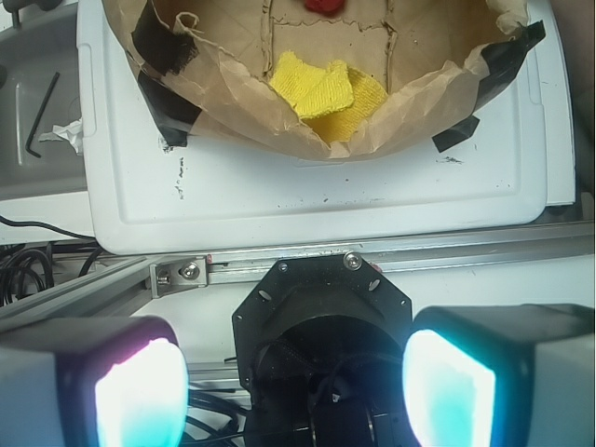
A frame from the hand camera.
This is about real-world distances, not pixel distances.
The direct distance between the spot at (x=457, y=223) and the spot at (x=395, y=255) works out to six centimetres.
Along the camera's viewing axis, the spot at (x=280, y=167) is twenty-eight centimetres out.
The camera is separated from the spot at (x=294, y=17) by twenty-six centimetres.
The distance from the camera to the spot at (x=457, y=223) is twenty-seven centimetres.
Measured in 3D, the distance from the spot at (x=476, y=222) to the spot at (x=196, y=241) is twenty-six centimetres.
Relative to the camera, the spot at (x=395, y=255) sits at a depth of twenty-eight centimetres.
